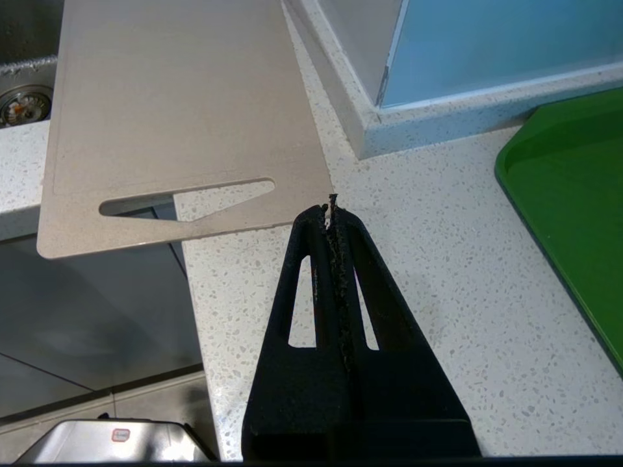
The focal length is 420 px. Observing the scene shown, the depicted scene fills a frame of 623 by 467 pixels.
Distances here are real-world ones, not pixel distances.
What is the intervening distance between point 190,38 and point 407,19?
255mm

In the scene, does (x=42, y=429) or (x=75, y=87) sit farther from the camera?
(x=42, y=429)

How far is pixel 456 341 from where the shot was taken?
1.012ft

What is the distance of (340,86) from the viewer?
373mm

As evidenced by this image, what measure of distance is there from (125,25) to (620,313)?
1.741ft

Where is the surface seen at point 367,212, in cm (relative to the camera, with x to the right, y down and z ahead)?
(4.6, -1.8, 35.6)

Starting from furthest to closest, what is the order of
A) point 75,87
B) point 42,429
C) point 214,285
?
1. point 42,429
2. point 75,87
3. point 214,285

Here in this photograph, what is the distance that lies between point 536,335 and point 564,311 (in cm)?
3.3

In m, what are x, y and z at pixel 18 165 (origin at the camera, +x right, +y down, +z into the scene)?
(-0.271, -0.063, 0.368)

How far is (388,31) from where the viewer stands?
0.966 ft

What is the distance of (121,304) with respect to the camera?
584 millimetres

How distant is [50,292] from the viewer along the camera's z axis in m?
0.503

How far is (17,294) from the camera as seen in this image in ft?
1.582

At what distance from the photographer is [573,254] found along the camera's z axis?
0.345m

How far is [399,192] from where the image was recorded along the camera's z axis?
1.211 ft

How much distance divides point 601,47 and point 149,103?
1.338ft

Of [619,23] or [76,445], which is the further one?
[76,445]

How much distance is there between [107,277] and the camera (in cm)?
50.8

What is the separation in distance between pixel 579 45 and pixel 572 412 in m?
0.291

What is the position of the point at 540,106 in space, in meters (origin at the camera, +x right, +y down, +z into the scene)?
(0.210, -0.117, 0.395)

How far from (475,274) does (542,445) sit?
122 mm

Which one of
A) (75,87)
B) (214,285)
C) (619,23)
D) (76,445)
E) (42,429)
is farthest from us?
(42,429)
